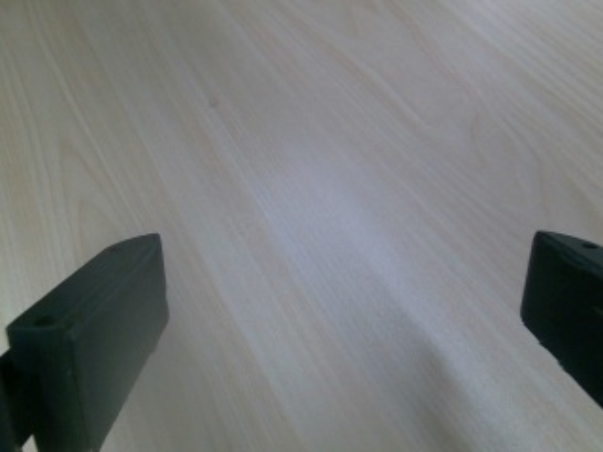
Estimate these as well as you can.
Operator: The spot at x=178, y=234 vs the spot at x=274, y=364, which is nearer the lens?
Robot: spot at x=274, y=364
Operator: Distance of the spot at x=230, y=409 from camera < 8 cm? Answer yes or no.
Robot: no
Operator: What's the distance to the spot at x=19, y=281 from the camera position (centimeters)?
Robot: 18.2
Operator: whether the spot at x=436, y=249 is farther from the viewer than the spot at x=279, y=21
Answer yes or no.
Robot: no
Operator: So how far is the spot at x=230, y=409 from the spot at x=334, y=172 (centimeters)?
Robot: 10.8
